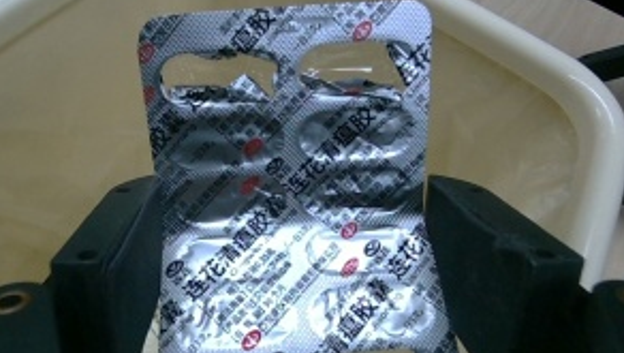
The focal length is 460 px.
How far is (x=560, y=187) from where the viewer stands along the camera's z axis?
13.7cm

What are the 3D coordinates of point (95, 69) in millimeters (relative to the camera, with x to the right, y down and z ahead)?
(-73, -36, 149)

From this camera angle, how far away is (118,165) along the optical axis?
187mm

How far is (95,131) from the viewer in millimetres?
164

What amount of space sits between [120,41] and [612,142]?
15.2 centimetres

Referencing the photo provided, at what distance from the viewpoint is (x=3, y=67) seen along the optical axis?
0.116 m

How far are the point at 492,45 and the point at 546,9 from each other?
0.311 m

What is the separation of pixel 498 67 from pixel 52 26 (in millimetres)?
135

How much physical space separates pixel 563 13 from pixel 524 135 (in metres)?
0.309

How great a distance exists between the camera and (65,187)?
0.164 meters

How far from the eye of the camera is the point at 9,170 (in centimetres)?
13.6

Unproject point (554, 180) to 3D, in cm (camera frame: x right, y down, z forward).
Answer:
(7.0, 0.1, 14.2)

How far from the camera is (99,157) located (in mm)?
174

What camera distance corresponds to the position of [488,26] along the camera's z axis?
14.7cm
